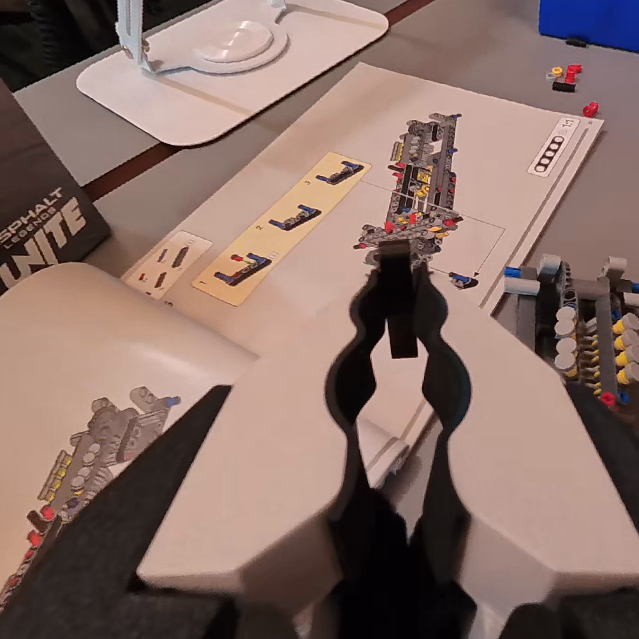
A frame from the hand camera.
Q1. Determine the distance from the open instruction book at [323, 257] to the spot at pixel [611, 280]. Report lengths in metres.
A1. 0.152

Q2. Depth reading at the open instruction book at [323, 257]? Report lengths in metres.
A2. 0.291

Q3. In this picture, how far from the camera is the spot at pixel [611, 280]? Report lengths in metres.
A3. 0.232

Q4. the spot at pixel [365, 75] or the spot at pixel [171, 409] nearer to camera
A4. spot at pixel [171, 409]

Q5. Find the depth of the spot at pixel [416, 509]. Report lengths in metres.
A5. 0.202

Q6. Which has the lower depth value, the spot at pixel [397, 526] or the spot at pixel [597, 219]?
A6. spot at pixel [397, 526]

